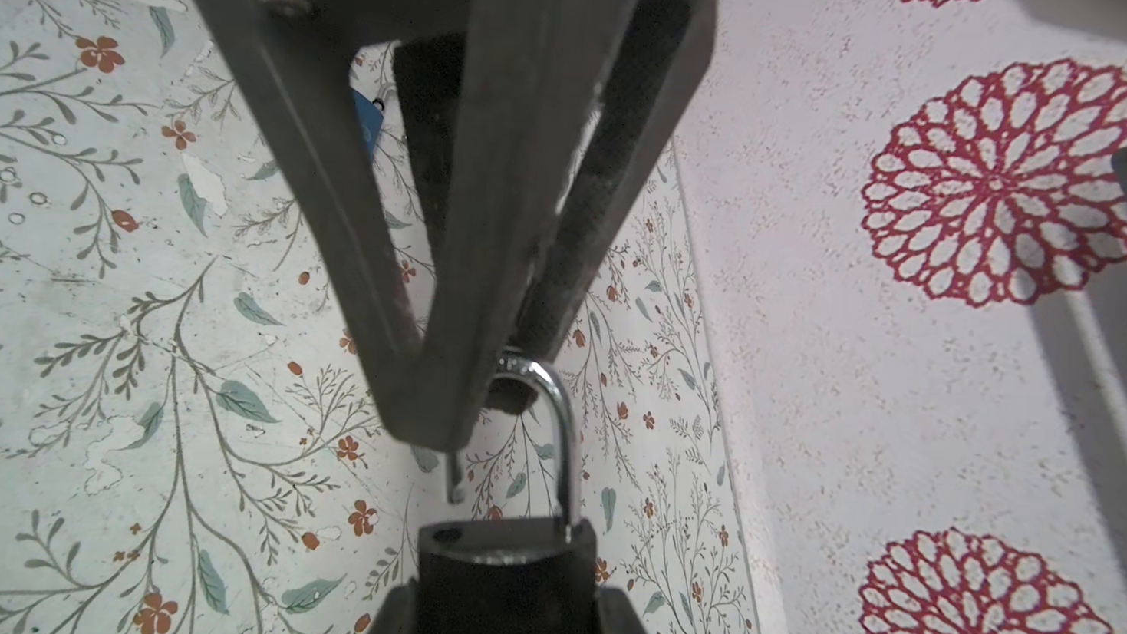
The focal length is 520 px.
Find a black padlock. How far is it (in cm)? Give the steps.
Location: (506, 575)
Opposite edges: (421, 529), (595, 533)
Size in pixels = √((595 − 421)² + (533 − 529)²) = 174 px
True size ≈ 3.1 cm
Depth = focal length × true size ÷ size in pixels = 520 × 3.1 ÷ 174 = 9.3 cm
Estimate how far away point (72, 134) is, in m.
0.238
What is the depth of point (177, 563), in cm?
22.3
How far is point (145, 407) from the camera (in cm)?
22.9
